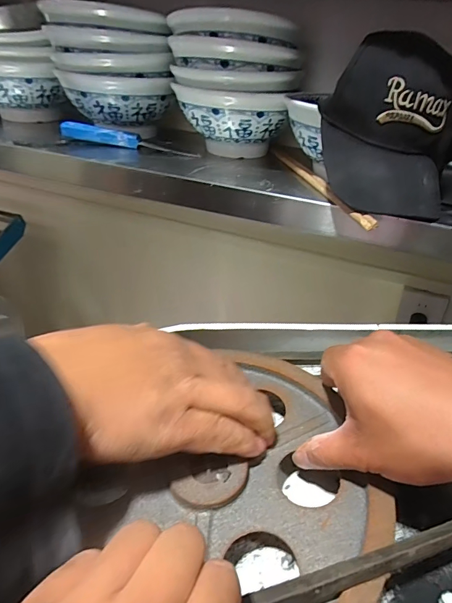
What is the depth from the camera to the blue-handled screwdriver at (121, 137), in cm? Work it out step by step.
Opposite edges: (59, 131), (199, 155)
Real size across the line of sight ~ 23.0 cm
Apparent size = sqrt((199 - 59)**2 + (155 - 131)**2) = 142 px
Focal length ~ 400 px
Depth = focal length * real size / apparent size = 400 * 23.0 / 142 = 64.8 cm
